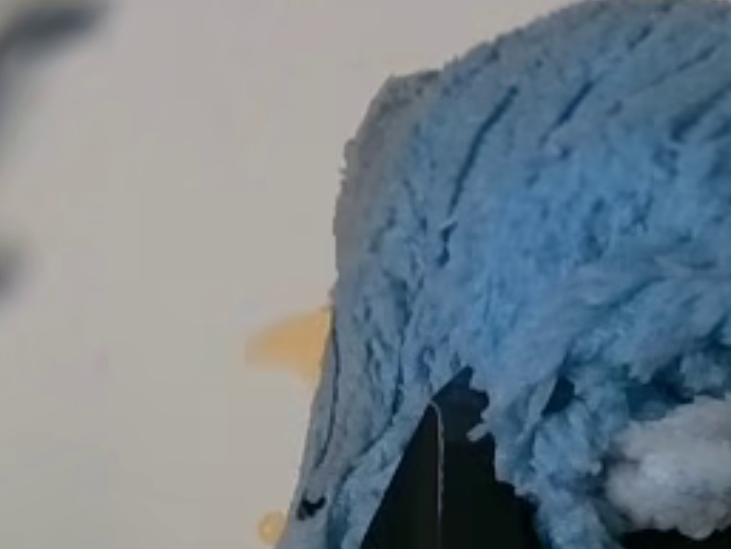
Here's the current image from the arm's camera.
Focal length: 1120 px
How far is pixel [331, 470] from where the picture was taken? Roughly is fine. Tell me briefly. Answer: Its depth is about 12 cm.
Check whether the distance from the camera to pixel [402, 248] is below 5 cm. Answer: No.
At what distance from the camera does the rag located at [698, 257] appear? Roughly is fine. Tell me briefly. Answer: About 9 cm.
Pixel [402, 248] to the rag located at [698, 257], how far? Roughly is fine. Tell me briefly. Answer: 4 cm
Estimate the camera's range to pixel [686, 12]. Roughly is fine. Tell me briefly. Answer: About 12 cm from the camera.
